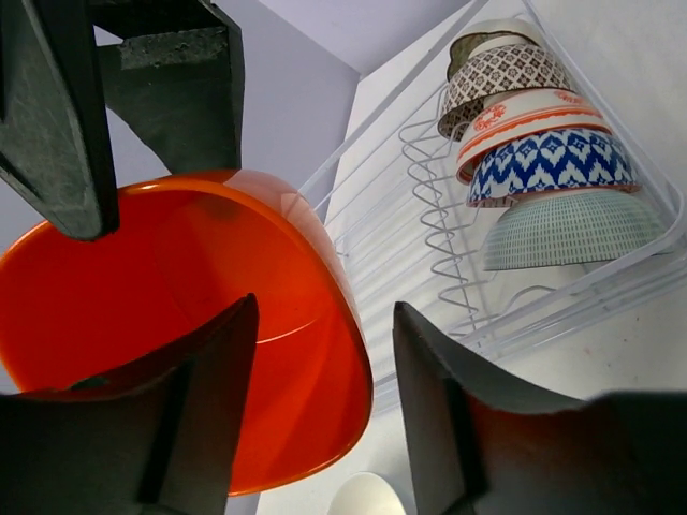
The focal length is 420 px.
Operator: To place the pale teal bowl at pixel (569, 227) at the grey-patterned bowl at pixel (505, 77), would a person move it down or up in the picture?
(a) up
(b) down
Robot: (a)
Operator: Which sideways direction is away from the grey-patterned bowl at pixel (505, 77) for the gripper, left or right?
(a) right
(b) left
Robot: (b)
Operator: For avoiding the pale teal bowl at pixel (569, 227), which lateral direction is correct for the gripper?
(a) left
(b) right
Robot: (a)
